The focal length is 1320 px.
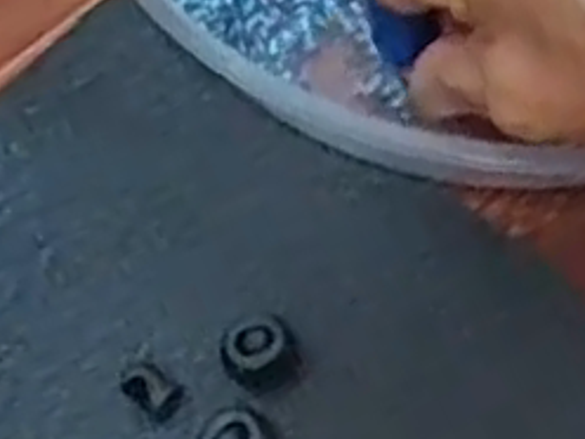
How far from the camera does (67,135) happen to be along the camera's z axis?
0.36 meters

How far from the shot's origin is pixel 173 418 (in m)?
0.32

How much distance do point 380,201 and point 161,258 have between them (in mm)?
58

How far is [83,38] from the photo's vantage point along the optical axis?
377 millimetres

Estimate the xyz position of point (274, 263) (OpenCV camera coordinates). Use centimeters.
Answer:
(-0.4, 1.1, 33.2)

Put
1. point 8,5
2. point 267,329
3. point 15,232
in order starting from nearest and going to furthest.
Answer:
point 267,329
point 15,232
point 8,5

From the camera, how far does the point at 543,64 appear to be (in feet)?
0.90

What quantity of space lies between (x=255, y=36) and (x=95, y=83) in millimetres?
46

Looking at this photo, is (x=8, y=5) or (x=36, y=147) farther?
(x=8, y=5)

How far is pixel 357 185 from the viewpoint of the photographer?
13.26 inches

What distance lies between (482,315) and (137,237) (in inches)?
3.60

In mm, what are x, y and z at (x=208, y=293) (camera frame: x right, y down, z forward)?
(-21, 19, 331)

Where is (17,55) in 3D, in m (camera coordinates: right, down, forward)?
(-0.080, -0.048, 0.390)

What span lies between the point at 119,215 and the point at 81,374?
0.145 feet

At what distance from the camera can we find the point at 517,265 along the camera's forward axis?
323 millimetres

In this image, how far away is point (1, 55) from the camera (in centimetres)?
39.3

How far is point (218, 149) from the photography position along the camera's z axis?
1.143ft

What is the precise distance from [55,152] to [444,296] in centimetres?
11.4

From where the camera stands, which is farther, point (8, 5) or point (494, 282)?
point (8, 5)

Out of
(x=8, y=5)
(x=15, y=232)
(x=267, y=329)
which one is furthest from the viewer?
(x=8, y=5)

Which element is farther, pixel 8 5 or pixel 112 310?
pixel 8 5

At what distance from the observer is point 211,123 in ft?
1.15
